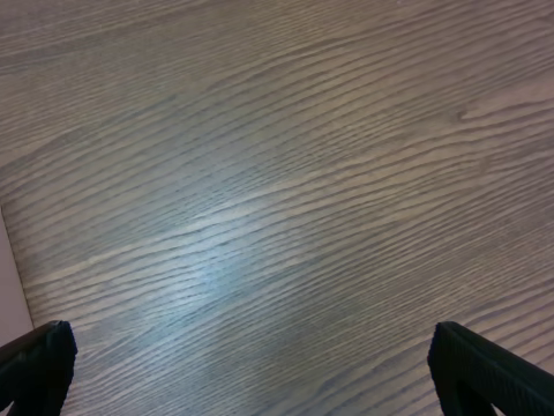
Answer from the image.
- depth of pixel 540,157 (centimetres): 37.0
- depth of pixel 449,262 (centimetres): 33.8
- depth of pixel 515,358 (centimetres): 7.5
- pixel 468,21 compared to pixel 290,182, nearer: pixel 290,182
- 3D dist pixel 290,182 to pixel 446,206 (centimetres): 14.2
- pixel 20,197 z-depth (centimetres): 31.5
